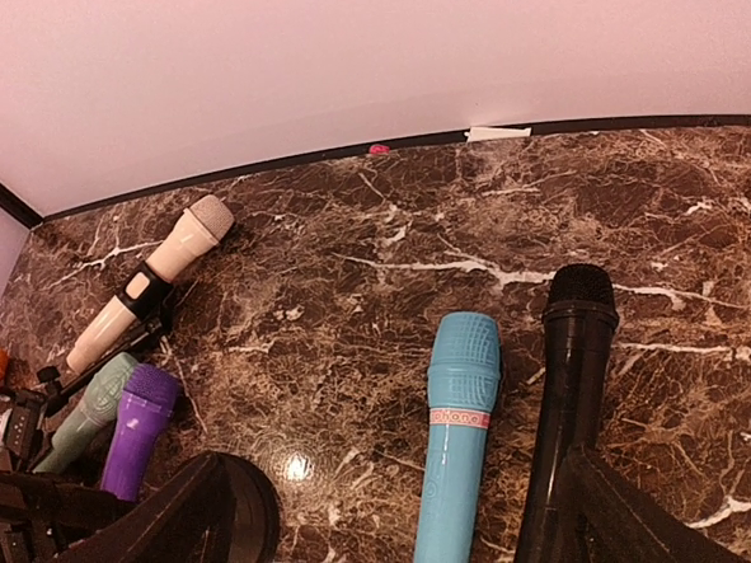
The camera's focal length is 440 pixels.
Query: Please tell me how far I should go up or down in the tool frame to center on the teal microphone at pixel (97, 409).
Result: 0.172m down
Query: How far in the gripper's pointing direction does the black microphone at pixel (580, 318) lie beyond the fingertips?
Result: roughly 0.137m
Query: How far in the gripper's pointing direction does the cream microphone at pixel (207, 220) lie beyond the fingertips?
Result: roughly 0.303m
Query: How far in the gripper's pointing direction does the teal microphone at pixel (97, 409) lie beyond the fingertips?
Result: roughly 0.163m
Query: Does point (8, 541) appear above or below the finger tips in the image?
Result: below
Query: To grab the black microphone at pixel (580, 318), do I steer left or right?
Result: right
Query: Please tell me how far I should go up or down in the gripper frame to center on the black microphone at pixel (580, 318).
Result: 0.046m down
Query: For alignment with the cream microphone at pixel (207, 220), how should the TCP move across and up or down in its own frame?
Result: 0.179m left, 0.047m down
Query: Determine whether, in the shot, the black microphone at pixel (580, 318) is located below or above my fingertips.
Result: above
